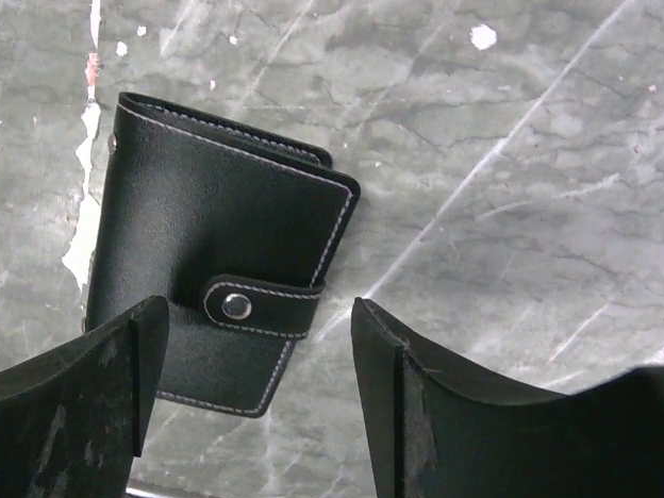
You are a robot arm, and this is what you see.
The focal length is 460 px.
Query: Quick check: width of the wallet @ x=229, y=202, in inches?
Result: About 3.1 inches across.
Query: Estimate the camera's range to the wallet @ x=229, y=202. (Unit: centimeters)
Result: Roughly 14.7 centimeters.
